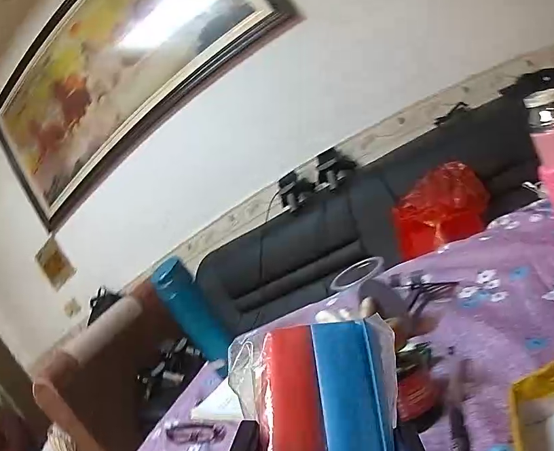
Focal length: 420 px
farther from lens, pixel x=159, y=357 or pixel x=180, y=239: pixel x=180, y=239
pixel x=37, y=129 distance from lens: 2.22 m
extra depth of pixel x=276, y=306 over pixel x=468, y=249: 1.08 m
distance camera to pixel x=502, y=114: 1.33 m
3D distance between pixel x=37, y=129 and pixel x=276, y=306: 1.85 m
